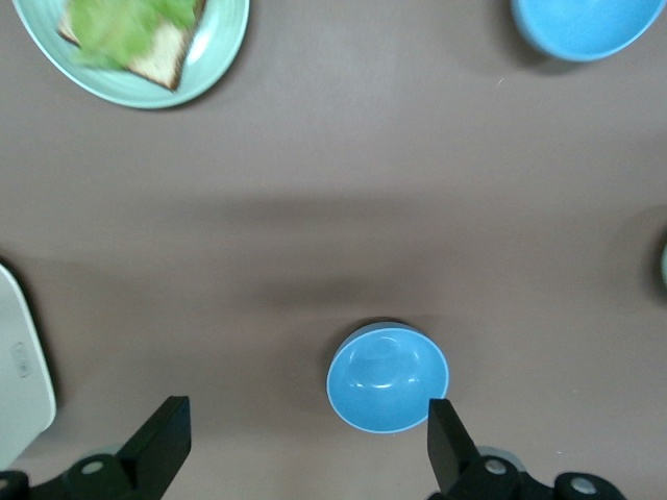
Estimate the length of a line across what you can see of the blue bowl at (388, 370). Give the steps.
Physical span ≈ 13.2 cm
Edge pixels: (350, 424), (421, 333)
Span in the image = √((421 − 350)² + (424 − 333)²) = 115 px
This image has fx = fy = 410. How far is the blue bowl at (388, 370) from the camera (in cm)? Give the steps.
Distance = focal length × physical span / span in the image = 410 × 13.2 / 115 = 47.1 cm
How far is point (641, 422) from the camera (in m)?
0.540
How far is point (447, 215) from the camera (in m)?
0.437
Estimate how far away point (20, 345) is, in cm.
42.3
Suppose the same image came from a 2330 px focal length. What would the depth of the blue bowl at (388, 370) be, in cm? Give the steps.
Distance = focal length × physical span / span in the image = 2330 × 13.2 / 115 = 267.4 cm
